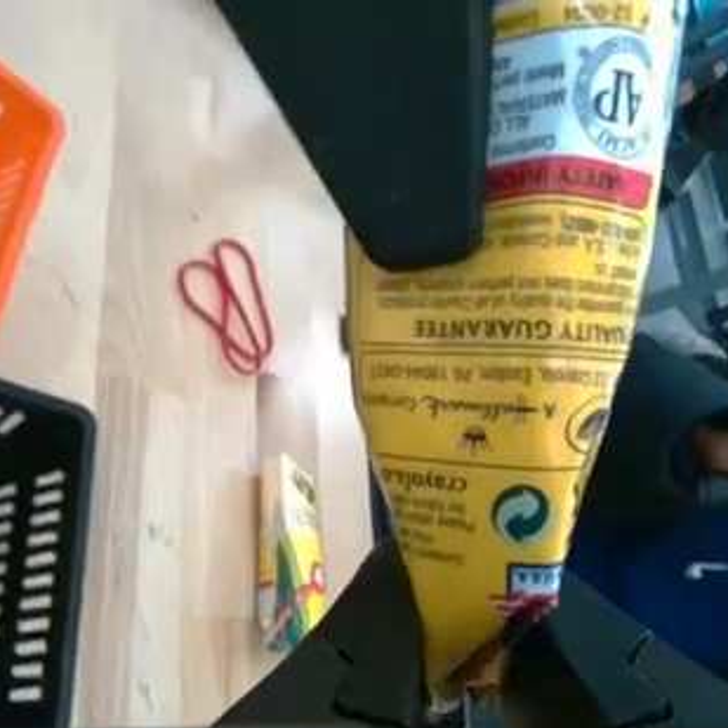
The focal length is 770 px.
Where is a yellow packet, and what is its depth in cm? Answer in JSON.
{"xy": [491, 338], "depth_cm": 6.8}
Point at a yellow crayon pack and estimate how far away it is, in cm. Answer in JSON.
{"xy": [290, 573], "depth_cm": 35.2}
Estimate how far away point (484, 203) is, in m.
0.066
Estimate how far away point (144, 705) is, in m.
0.303
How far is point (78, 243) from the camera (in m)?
0.339
